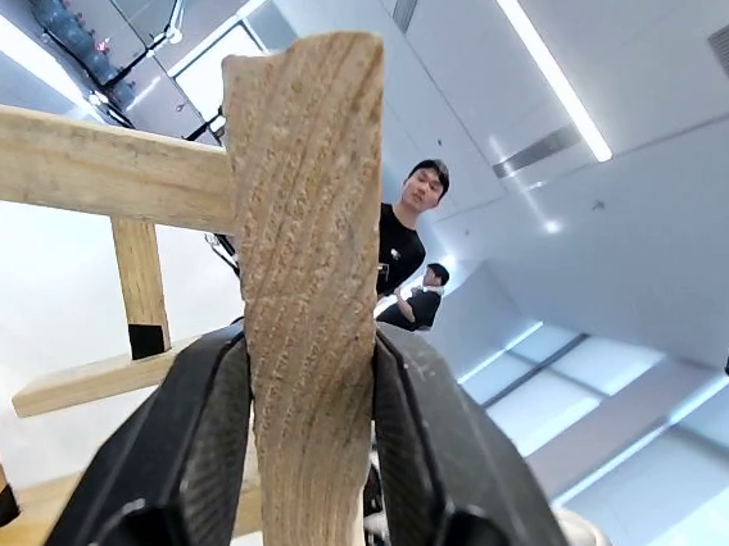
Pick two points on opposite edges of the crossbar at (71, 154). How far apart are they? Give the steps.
Actual size ≈ 2.3 cm
Edge pixels: (64, 209), (77, 120)
Apparent size = √((77 - 64)² + (209 - 120)²) = 90 px
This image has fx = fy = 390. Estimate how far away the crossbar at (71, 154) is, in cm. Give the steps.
Distance from the camera = focal length · actual size / apparent size = 390 · 2.3 / 90 = 10.0 cm
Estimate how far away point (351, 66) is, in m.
0.07
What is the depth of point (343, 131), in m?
0.08
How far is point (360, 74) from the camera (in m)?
0.07
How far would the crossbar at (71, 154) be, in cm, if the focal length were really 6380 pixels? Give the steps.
Distance from the camera = focal length · actual size / apparent size = 6380 · 2.3 / 90 = 163.0 cm
